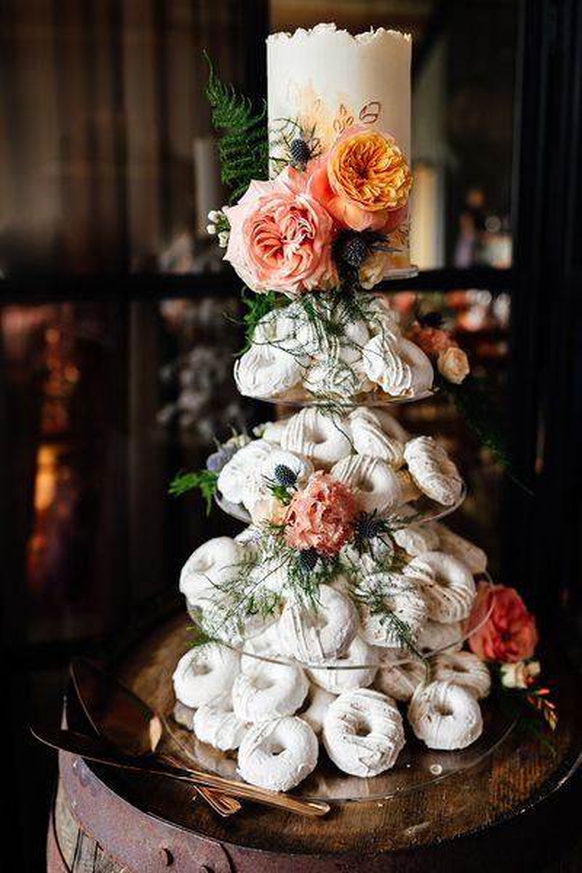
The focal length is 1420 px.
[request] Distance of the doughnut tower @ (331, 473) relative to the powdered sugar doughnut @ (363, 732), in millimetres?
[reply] Around 248 millimetres, point to point.
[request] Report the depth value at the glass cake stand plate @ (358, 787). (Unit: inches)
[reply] Looks like 51.6 inches.
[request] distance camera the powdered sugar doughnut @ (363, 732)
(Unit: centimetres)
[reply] Around 133.8 centimetres.
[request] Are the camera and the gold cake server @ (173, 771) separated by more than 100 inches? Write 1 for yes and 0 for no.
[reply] 0
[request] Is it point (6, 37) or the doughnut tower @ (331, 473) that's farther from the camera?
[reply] Point (6, 37) is further away.
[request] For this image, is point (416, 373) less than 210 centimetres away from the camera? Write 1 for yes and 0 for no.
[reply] 1
